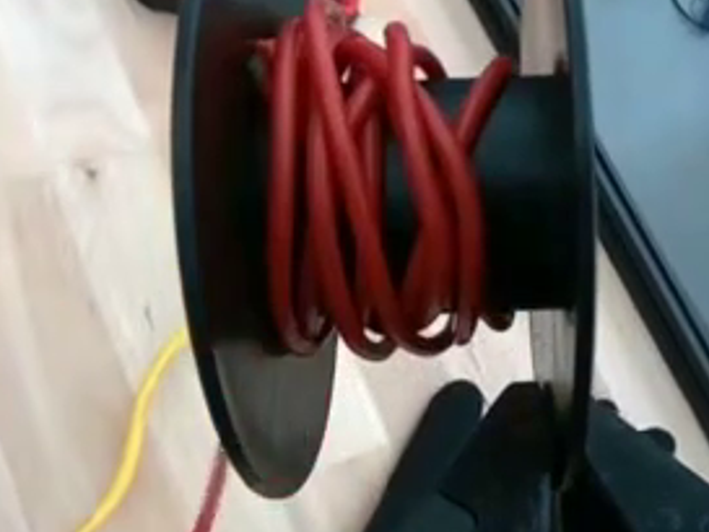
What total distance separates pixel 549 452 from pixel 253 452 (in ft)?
0.111

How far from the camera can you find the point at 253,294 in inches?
4.02

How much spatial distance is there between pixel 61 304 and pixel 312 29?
22.7 centimetres

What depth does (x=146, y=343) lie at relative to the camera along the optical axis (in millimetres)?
314

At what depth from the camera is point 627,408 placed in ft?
1.347

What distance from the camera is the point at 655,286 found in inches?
17.46

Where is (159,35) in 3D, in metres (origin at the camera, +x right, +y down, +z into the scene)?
(-0.083, -0.101, 0.385)

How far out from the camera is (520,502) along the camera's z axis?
7.1cm

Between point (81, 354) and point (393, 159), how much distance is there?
22.5 cm

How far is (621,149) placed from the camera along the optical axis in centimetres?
191.0

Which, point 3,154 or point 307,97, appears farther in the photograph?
point 3,154

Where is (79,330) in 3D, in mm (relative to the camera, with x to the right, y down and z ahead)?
(-93, 23, 305)

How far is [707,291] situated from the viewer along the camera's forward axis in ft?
5.900

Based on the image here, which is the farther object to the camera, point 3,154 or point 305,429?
point 3,154

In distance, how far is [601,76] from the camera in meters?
2.009

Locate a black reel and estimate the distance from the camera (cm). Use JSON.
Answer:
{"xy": [393, 198], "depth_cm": 10.3}

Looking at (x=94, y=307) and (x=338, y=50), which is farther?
(x=94, y=307)
